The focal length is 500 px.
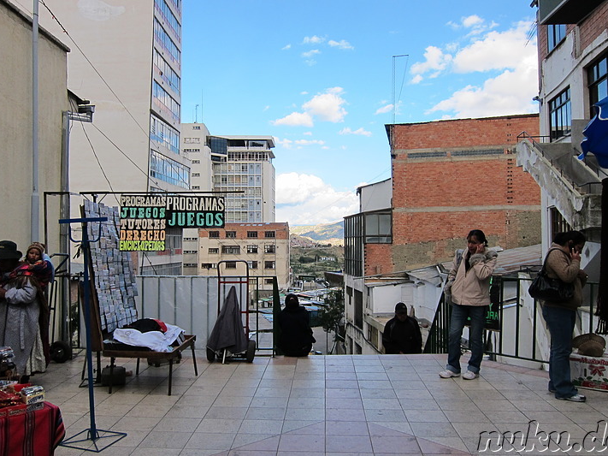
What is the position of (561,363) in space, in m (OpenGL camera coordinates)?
(2.77, -1.46, -5.47)

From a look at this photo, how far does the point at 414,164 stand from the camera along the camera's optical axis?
30.0m

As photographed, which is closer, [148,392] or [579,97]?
[148,392]

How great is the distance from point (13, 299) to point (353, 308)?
88.0 ft

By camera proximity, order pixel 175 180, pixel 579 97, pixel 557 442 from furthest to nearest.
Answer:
pixel 175 180 → pixel 579 97 → pixel 557 442

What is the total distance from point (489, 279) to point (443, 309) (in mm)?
2502

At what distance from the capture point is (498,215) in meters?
29.4

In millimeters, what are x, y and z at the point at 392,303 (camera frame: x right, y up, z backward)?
(4690, -4017, -26816)

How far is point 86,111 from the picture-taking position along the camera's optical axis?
935cm

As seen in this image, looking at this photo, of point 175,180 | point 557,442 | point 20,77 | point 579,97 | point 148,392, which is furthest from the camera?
point 175,180

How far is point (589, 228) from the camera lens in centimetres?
1087

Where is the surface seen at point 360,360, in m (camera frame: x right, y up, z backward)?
(0.83, -1.95, -7.39)

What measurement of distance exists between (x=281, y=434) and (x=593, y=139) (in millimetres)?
3846

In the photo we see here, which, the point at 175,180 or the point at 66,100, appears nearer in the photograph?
the point at 66,100

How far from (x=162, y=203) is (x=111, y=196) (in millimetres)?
25781

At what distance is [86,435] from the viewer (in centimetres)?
455

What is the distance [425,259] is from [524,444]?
25737mm

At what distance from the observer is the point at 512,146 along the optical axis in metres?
29.1

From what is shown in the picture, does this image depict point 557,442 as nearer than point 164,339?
Yes

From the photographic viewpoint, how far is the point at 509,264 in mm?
16810

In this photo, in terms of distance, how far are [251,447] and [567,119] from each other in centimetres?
1439

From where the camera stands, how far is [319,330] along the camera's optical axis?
170 feet

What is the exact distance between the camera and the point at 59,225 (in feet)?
26.7
